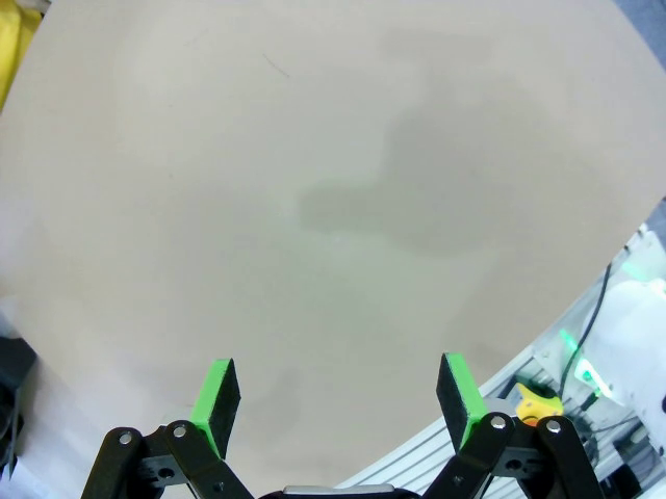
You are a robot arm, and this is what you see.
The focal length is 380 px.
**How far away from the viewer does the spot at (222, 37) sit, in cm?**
Approximately 25.6 cm.

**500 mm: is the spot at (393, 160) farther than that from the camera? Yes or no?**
No.

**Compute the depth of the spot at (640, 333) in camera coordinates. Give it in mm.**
Approximately 327 mm.

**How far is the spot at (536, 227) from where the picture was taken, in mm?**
Approximately 274 mm.

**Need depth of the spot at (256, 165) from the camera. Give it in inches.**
Approximately 11.3 in.

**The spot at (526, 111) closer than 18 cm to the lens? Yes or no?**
No.

